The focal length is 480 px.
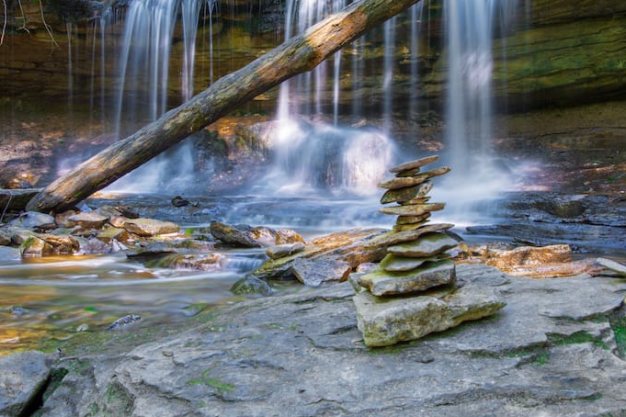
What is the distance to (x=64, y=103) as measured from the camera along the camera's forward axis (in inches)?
550

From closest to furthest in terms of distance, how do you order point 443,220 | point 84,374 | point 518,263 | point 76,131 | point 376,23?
point 84,374
point 518,263
point 376,23
point 443,220
point 76,131

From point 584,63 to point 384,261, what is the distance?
10.9 meters

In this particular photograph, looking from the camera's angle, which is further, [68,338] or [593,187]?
[593,187]

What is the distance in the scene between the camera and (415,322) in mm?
1859

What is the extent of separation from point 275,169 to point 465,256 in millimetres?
7666

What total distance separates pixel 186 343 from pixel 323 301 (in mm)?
824

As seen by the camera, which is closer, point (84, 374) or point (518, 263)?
point (84, 374)

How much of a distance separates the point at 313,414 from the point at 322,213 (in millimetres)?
7033

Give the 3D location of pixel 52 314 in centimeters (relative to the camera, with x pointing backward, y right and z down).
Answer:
(-330, -181, 74)

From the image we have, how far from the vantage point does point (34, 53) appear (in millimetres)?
12720

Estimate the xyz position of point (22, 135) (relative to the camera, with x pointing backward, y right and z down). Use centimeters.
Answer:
(-1305, -806, -203)

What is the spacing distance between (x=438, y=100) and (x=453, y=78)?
27.5 inches

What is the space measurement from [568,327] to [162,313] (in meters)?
2.57

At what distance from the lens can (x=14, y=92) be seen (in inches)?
530

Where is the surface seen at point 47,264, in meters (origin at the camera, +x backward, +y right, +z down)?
(-5.14, -2.89, 0.61)

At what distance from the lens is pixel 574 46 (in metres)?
11.0

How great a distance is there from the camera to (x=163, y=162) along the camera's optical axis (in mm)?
12479

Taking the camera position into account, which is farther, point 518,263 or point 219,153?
point 219,153

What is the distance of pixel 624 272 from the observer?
2555 mm

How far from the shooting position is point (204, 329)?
2.40m

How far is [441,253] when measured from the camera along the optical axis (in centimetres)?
225

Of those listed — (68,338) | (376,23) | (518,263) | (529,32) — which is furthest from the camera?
(529,32)
